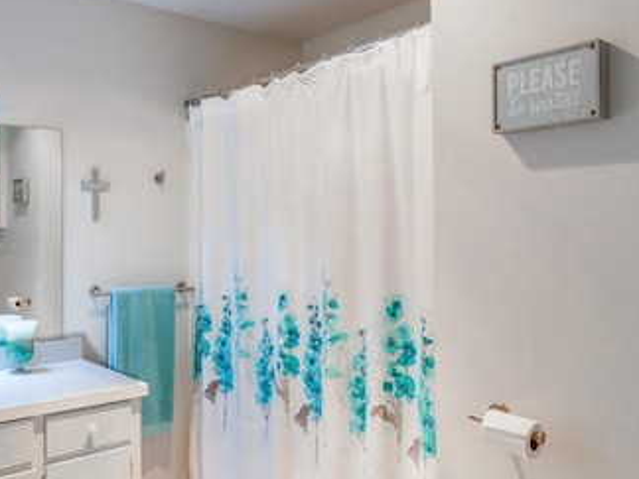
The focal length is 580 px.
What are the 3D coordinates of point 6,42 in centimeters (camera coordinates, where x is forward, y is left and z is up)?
(220, 129, 82)

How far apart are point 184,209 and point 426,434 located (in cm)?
158

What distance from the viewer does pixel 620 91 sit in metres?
1.20

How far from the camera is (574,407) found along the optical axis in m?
1.26

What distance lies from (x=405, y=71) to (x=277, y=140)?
24.6 inches

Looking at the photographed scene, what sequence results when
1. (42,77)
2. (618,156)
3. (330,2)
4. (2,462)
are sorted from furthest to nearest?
(330,2), (42,77), (2,462), (618,156)

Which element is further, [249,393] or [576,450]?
[249,393]

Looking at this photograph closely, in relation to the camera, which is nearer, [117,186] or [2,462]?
[2,462]

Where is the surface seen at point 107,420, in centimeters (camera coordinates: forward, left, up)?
(196, 76, -65)

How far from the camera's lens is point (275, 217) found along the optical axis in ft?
7.91

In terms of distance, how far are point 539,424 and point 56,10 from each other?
2345 mm

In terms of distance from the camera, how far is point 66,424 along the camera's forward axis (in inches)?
72.6

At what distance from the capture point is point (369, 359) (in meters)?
2.05

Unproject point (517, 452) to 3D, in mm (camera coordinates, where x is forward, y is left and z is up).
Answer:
(1240, -377, -424)

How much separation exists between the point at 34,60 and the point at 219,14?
0.96 metres

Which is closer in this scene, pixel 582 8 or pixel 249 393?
pixel 582 8

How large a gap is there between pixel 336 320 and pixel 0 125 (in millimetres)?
1555

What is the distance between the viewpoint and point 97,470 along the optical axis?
1.92 meters

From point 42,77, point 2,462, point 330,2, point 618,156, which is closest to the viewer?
point 618,156

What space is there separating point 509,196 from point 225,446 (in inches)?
71.6

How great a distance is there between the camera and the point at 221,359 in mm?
2618

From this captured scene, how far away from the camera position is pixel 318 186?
2256mm

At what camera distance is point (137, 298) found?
2528 mm
